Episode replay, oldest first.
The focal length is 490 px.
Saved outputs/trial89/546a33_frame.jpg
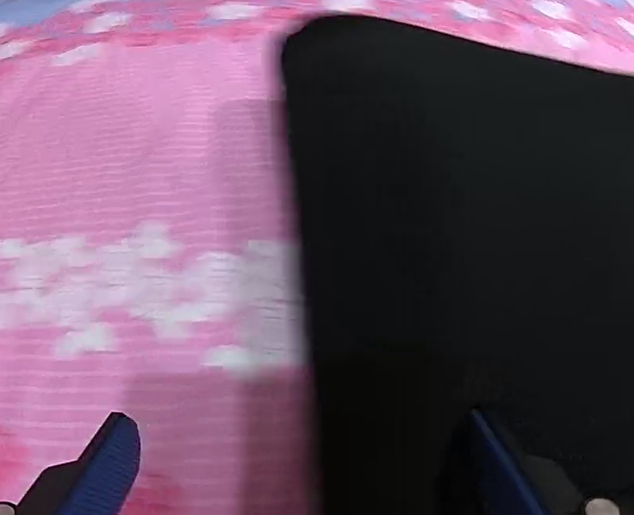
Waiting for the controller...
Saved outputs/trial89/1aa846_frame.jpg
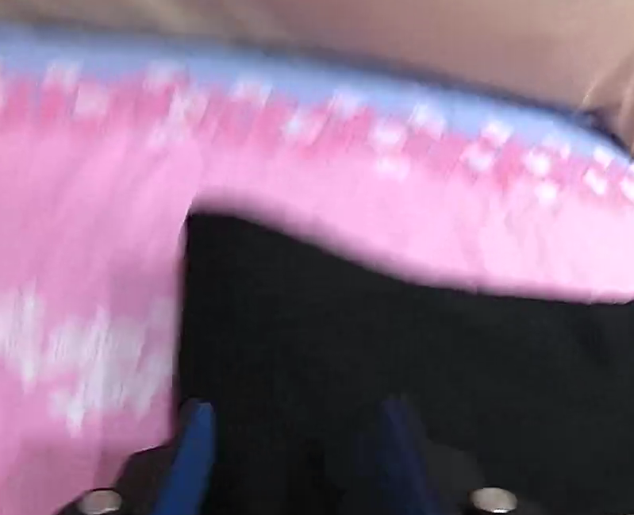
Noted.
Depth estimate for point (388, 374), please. 23.7 centimeters
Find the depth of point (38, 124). 37.4 centimeters
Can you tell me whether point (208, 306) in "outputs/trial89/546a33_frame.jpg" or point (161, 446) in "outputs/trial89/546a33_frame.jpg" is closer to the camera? point (161, 446) in "outputs/trial89/546a33_frame.jpg"
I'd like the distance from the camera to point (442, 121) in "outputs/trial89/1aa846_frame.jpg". 55.6 centimeters
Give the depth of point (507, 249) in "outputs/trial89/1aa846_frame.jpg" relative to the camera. 40.4 centimeters
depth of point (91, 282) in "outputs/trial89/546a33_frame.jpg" 18.3 centimeters
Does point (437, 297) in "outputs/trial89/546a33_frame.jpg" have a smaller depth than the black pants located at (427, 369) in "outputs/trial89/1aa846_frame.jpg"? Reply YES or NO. YES
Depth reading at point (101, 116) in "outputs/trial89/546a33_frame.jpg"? 26.0 centimeters
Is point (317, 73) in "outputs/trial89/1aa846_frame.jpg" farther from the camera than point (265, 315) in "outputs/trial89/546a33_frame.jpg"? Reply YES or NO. YES
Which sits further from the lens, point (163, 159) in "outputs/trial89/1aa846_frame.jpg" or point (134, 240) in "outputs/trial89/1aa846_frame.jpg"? point (163, 159) in "outputs/trial89/1aa846_frame.jpg"
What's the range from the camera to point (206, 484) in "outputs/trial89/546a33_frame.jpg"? 13.6 centimeters
